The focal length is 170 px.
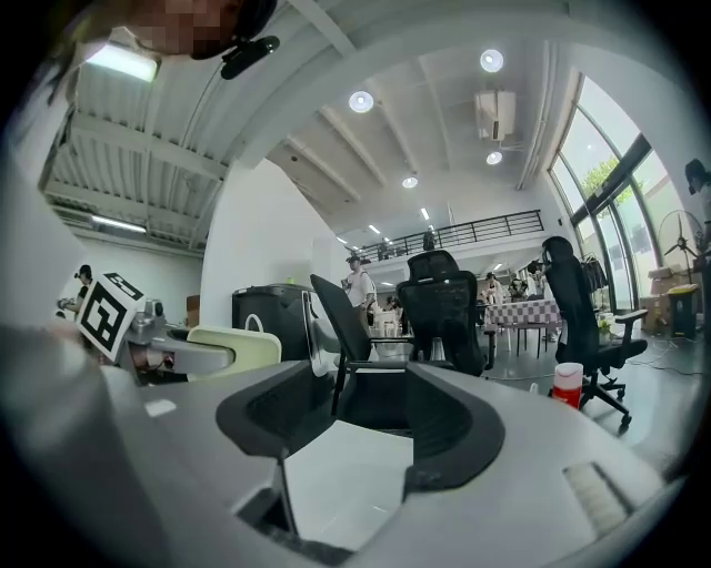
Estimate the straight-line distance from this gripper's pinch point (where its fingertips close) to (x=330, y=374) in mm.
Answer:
1560

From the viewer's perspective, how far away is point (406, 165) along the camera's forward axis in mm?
5525

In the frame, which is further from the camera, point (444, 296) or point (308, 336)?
point (308, 336)

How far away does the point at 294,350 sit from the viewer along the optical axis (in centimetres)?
112.7

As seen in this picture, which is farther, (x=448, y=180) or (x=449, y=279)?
(x=448, y=180)

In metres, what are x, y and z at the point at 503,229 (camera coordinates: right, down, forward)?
(4.765, -1.693, 4.370)

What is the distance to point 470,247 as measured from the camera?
4.868m

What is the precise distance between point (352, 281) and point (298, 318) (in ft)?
4.491

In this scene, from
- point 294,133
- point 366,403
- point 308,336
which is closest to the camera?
point 366,403

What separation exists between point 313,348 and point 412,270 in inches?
38.58

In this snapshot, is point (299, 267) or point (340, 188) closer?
point (299, 267)

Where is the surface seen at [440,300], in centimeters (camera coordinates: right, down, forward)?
(46.0, 11.3, 89.0)

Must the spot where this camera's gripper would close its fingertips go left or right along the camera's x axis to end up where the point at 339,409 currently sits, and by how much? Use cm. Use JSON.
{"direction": "left", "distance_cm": 6.4}

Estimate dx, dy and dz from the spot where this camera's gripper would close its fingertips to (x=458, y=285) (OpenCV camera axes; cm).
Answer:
(53.3, -2.4, 70.7)

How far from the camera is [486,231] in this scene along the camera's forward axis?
4816 mm

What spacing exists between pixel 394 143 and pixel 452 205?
3.035 metres

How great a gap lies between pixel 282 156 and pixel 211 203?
438.3cm

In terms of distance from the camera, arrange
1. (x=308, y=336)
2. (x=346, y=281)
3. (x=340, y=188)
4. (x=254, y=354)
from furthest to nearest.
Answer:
(x=340, y=188)
(x=346, y=281)
(x=308, y=336)
(x=254, y=354)

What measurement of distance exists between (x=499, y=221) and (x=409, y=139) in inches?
157.52

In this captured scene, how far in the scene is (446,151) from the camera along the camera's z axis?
450.6 centimetres

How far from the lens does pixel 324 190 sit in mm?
6536

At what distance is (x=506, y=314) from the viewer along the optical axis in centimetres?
165.7

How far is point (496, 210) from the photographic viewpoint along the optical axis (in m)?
4.489

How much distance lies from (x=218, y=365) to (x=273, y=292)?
106.0cm

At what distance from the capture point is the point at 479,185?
15.413ft

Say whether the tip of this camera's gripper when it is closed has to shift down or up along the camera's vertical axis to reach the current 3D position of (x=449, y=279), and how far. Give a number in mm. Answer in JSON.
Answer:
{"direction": "up", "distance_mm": 59}

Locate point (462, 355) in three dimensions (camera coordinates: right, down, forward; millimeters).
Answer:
(604, 443, 838)
